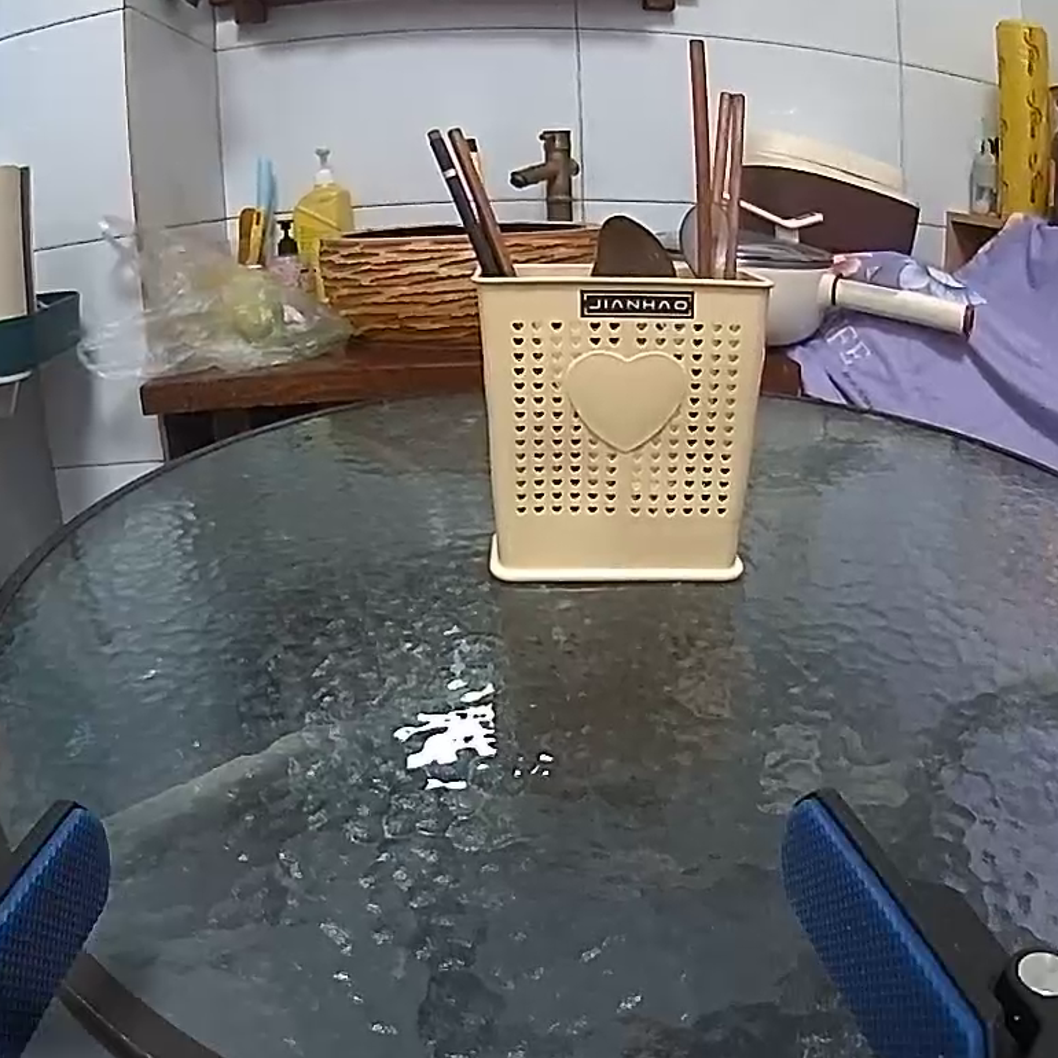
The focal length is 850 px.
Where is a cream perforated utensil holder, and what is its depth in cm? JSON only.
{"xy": [616, 432], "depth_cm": 39.5}
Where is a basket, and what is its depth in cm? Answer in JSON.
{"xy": [408, 279], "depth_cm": 94.5}
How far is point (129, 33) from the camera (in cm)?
83.6
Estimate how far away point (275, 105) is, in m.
1.218
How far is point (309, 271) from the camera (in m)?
1.174
